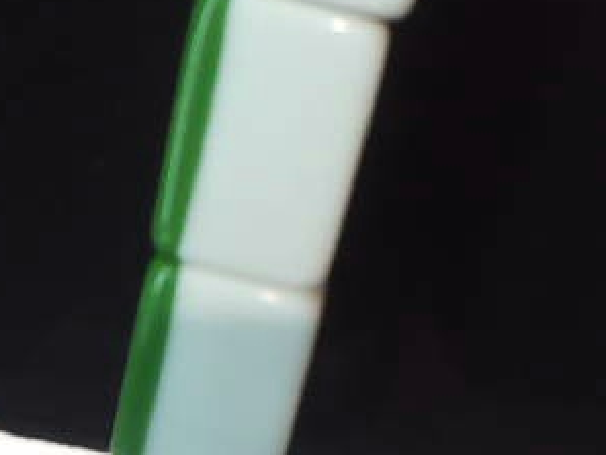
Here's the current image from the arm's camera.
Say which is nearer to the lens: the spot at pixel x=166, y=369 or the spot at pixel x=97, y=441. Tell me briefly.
I'd say the spot at pixel x=166, y=369.

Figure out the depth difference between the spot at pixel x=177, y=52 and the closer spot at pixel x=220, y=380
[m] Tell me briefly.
It's 0.032m deeper.

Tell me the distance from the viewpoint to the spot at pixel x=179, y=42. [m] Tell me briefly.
It's 0.148m away.

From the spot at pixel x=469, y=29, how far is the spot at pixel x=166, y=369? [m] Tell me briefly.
0.070m or so.

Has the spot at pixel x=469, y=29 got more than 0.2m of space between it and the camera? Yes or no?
no

